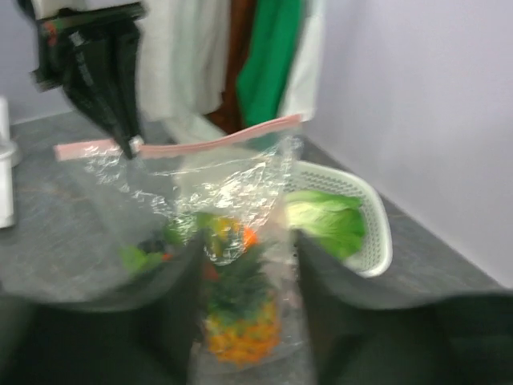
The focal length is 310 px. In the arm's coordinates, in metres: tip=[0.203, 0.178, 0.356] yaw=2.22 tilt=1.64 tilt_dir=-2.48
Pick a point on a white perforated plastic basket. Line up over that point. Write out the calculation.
White perforated plastic basket: at (371, 262)
Going straight down, the gripper lands: below the picture
Offset right in the picture ≈ 0.266 m
Offset up in the picture ≈ 0.196 m
Picture right, in the arm's axes = (cos(yaw), sin(yaw)) = (cos(2.22), sin(2.22)) = (-0.605, 0.797)
Picture up, in the arm's axes = (-sin(yaw), cos(yaw)) = (-0.797, -0.605)
Move = offset right × picture right + offset up × picture up = 0.266 × (-0.605, 0.797) + 0.196 × (-0.797, -0.605) = (-0.317, 0.093) m
Goal = tip + move = (0.203, 0.178) + (-0.317, 0.093) = (-0.114, 0.271) m
Distance to move = √((-0.317)² + 0.093²) = 0.330 m
Lined up before the move (within 0.02 m)? 0.330 ≥ 0.02, so no
